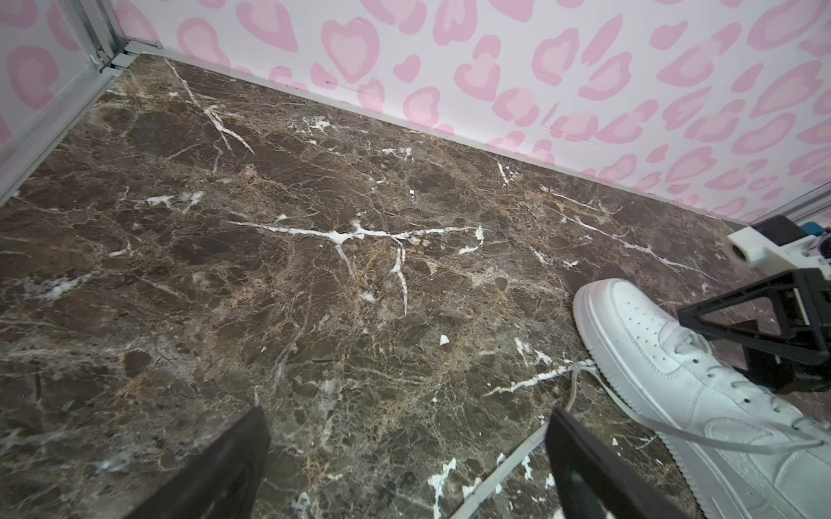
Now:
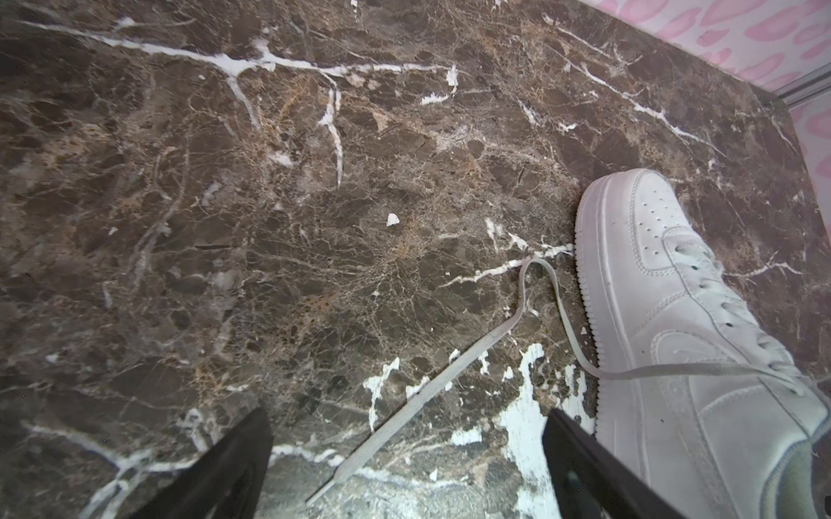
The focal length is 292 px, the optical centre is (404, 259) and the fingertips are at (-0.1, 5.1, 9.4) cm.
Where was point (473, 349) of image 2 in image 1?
[516, 453]
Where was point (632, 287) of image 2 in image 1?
[663, 391]
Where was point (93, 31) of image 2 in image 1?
[264, 223]
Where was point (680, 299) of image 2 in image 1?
[703, 392]
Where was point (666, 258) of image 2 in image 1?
[673, 361]
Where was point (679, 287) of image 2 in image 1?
[697, 382]
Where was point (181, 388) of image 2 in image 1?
[297, 474]
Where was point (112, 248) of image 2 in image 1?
[262, 361]
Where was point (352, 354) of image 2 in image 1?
[418, 452]
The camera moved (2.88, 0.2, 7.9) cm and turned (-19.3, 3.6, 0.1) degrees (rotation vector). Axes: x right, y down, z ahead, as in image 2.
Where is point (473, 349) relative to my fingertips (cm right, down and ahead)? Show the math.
Match in image 1: (516, 453)
Lens distortion: small, but non-square pixels can throw off triangulation
Estimated depth ≈ 21.0 cm
Right of the camera ≈ 5.0 cm
Down from the camera ≈ 6.1 cm
From the fingertips = (right, down, depth) - fingertips = (5.0, 6.1, 21.0) - (-0.1, 5.1, 9.4) = (5.1, 1.0, 11.6) cm
Between the fingers? no
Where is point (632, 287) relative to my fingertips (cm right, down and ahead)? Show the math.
Match in image 1: (663, 391)
Lens distortion: small, but non-square pixels can throw off triangulation
Estimated depth ≈ 22.1 cm
Right of the camera = (x - centre x) × depth / focal length = (632 - 404) × 22.1 / 292 = 17.3 cm
Down from the camera = (y - centre y) × depth / focal length = (287 - 259) × 22.1 / 292 = 2.1 cm
From the fingertips = (right, down, depth) - fingertips = (17.3, 2.1, 22.1) - (-0.1, 5.1, 9.4) = (17.4, -3.0, 12.7) cm
Between the fingers? no
